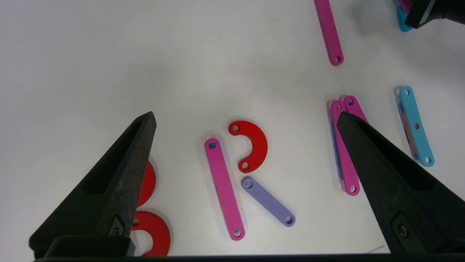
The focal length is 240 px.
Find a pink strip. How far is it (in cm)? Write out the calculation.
Location: (222, 180)
Opposite edges: (210, 138), (238, 240)
Size in pixels = √((238 - 210)² + (240 - 138)²) = 106 px
Real size ≈ 13.2 cm
Depth = focal length × real size / size in pixels = 240 × 13.2 / 106 = 29.9 cm
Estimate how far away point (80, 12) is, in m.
0.303
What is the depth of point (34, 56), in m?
0.292
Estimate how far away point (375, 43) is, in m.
0.348
